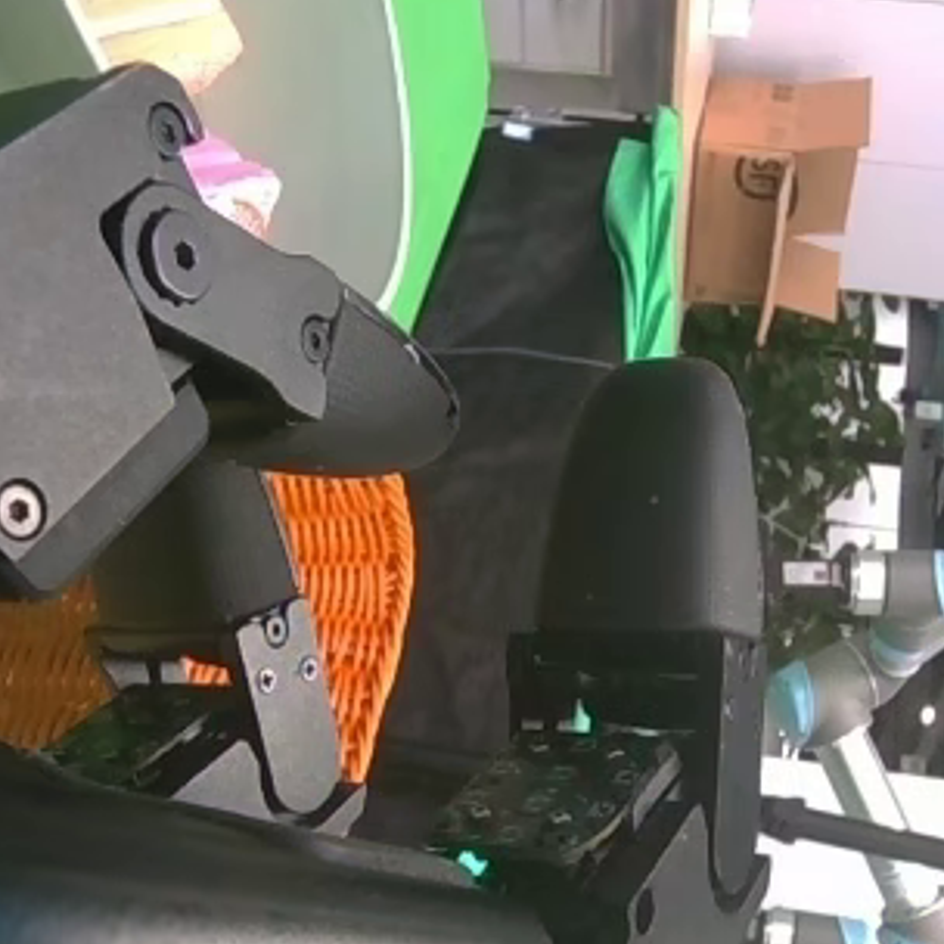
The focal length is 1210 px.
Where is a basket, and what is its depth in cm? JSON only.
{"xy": [4, 672], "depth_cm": 32.0}
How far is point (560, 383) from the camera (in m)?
1.18
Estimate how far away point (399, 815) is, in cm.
95.4
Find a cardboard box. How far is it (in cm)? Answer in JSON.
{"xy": [784, 144], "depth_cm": 247.8}
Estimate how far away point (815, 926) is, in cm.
156.6
